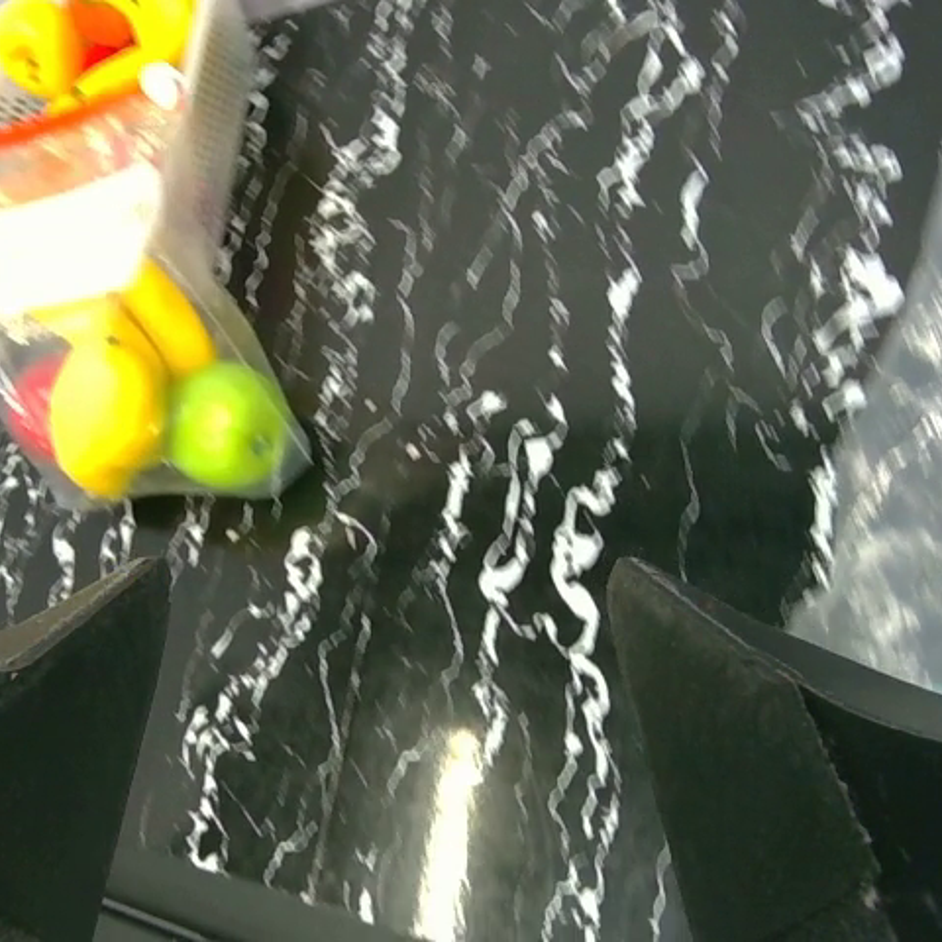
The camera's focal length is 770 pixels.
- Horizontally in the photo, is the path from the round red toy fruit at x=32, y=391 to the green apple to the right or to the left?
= right
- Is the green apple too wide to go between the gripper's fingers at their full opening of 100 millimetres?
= nope
